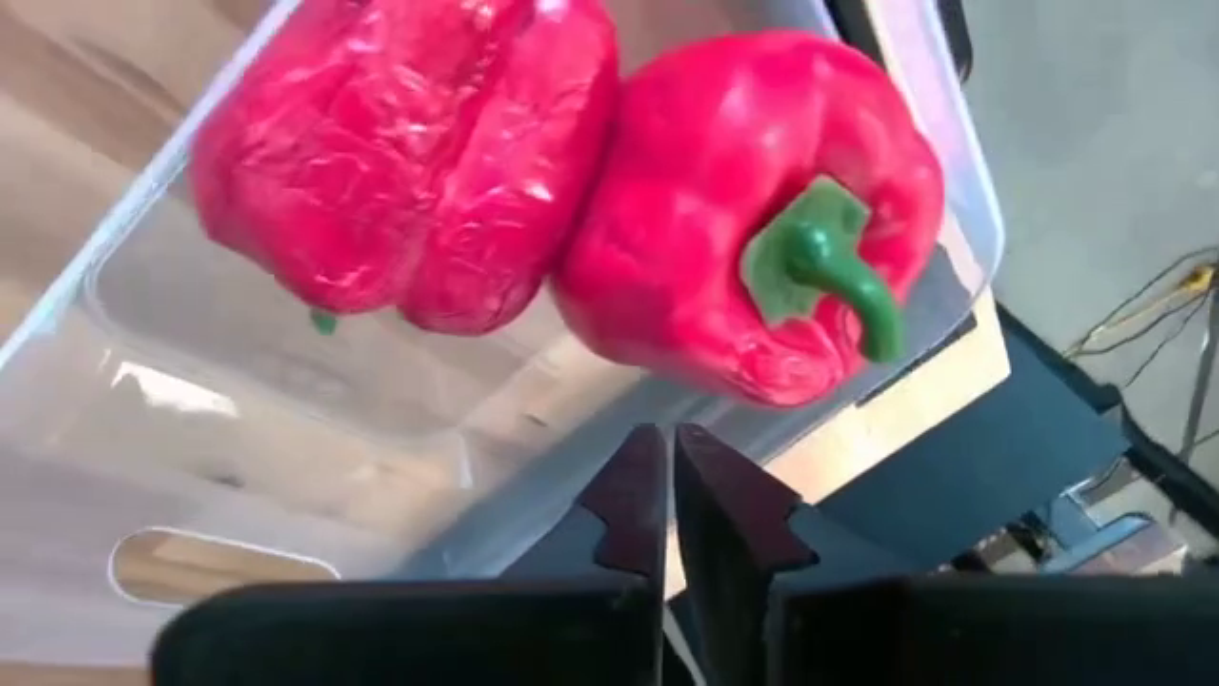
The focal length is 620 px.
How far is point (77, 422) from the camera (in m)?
0.181
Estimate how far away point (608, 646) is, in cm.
3.5
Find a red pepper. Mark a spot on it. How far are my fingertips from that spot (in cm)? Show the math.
Where the fingertips would meet: at (679, 451), depth: about 10.9 cm
Red pepper: at (755, 239), depth: about 10.9 cm
Ahead = object depth - fingertip depth = 10.9 - 10.9 = 0.0 cm
Right of the fingertips: about 1.3 cm
Down from the fingertips: about -3.7 cm
Total distance = sqrt(ahead^2 + right^2 + down^2) = sqrt(0.0^2 + 1.3^2 + (-3.7)^2) = 3.9 cm
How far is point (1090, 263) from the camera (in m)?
1.809
